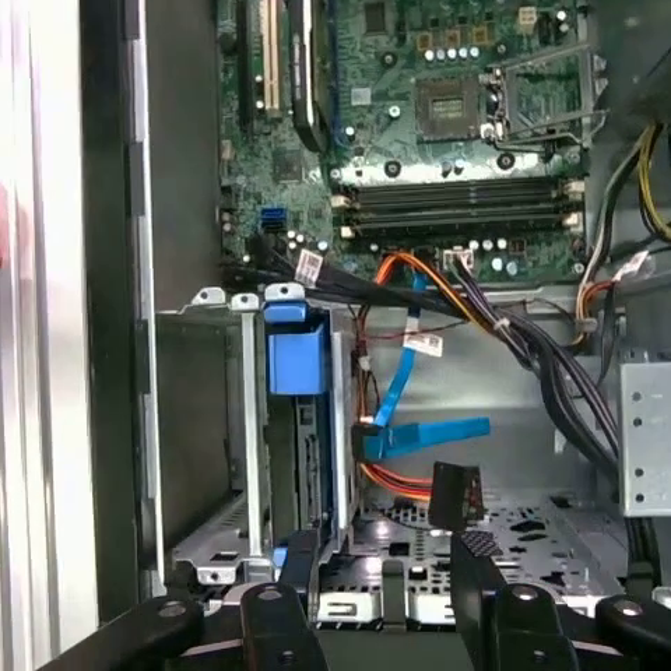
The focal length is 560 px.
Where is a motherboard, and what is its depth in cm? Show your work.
Pixel: (425, 129)
Edge pixels: (222, 142), (587, 142)
Size in pixels = 587 - 222 = 365 px
True size: about 24.6 cm
Distance = focal length * true size / size in pixels = 560 * 24.6 / 365 = 37.7 cm
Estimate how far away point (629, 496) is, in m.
0.220
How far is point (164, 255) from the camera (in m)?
0.278
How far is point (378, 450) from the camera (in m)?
0.296
